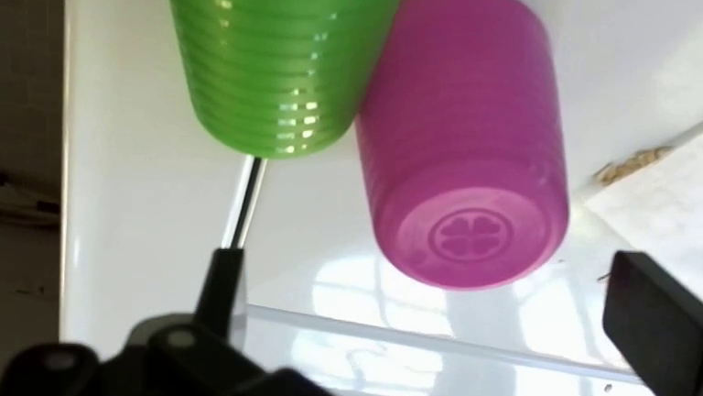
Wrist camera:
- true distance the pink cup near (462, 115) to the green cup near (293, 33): 0.06 metres
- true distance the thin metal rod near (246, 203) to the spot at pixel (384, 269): 0.08 metres
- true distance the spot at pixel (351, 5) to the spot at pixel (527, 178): 0.07 metres
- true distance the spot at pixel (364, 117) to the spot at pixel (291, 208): 0.10 metres
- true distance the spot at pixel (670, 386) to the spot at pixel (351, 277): 0.23 metres
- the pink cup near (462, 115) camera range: 0.20 metres
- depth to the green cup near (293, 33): 0.17 metres
